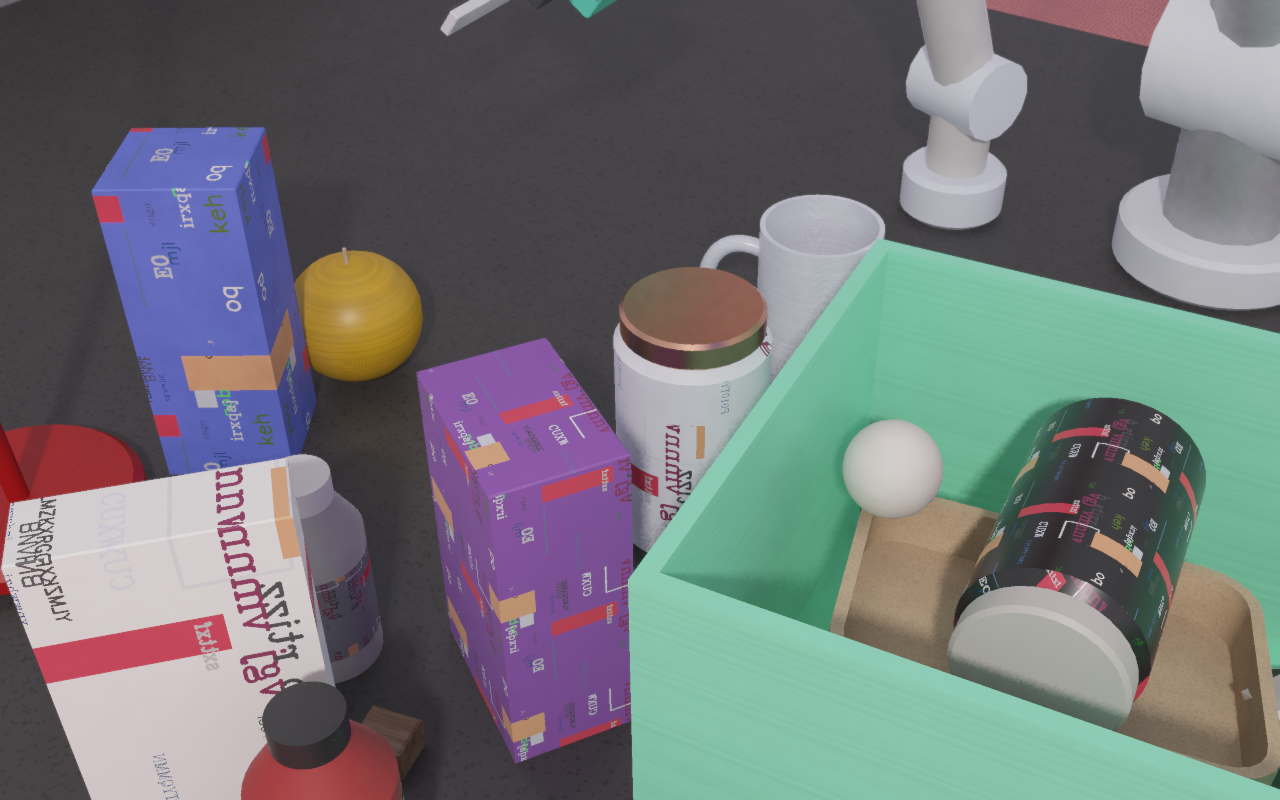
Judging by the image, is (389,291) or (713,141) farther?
(713,141)

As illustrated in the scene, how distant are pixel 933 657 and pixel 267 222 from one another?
1.364 ft

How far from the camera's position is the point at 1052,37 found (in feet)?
4.232

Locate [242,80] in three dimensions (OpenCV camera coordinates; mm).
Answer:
(-344, -277, 1238)

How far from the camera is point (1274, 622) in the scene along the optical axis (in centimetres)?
69.4

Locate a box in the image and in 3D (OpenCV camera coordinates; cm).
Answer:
(532, 542), at (-4.3, 5.8, 57.7)

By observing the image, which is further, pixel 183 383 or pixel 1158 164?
pixel 1158 164

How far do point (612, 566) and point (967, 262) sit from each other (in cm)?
22.3

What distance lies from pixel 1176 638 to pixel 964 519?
0.102m

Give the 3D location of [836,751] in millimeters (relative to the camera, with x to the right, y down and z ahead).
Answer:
(69, 124, 504)

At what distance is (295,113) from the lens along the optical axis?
3.889ft

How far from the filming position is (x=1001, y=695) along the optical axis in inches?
18.14

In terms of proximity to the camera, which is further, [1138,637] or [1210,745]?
[1210,745]

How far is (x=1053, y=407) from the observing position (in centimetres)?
68.5

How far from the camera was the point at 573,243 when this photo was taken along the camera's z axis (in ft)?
3.329

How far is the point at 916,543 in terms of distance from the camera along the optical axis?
64.9 centimetres

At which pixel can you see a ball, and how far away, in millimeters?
[892,469], 595 millimeters

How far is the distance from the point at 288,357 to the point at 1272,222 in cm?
62.9

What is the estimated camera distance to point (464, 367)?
0.621 m
